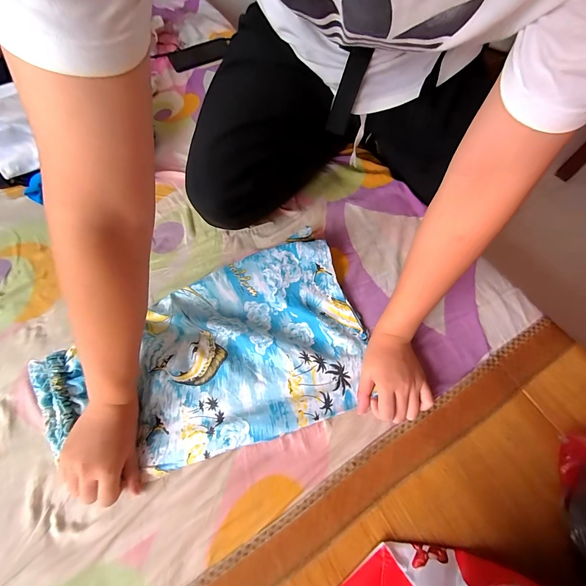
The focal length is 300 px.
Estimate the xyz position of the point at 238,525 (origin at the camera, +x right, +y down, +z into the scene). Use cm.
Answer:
(-6.8, 29.1, 37.0)

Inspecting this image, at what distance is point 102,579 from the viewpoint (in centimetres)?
34.8

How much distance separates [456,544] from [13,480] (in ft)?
1.86

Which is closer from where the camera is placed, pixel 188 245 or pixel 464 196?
pixel 464 196

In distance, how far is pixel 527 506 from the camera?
368 millimetres

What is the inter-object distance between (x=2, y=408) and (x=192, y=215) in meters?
0.42

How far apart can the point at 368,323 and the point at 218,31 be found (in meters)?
0.95

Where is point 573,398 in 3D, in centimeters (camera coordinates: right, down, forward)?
(40.2, 15.2, 42.5)

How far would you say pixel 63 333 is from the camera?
48.4 cm

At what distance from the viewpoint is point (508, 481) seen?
0.38 meters

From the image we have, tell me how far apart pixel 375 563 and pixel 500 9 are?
0.56m

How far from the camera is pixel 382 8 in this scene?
0.23m

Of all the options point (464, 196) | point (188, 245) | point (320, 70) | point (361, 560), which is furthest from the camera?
point (188, 245)

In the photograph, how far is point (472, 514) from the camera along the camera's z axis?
368mm

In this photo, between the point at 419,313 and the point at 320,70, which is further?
the point at 320,70

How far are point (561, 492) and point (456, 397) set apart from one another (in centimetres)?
15.1

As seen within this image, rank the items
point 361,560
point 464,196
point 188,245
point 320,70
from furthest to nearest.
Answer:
point 188,245 > point 320,70 > point 361,560 > point 464,196

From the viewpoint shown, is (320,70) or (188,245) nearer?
(320,70)

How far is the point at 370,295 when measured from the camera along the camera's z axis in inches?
19.61

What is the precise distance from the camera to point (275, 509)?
1.236ft

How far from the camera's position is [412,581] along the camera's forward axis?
0.34m

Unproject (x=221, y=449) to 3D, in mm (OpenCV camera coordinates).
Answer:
(-96, 209, 396)

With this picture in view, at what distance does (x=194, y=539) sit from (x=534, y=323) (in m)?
0.58
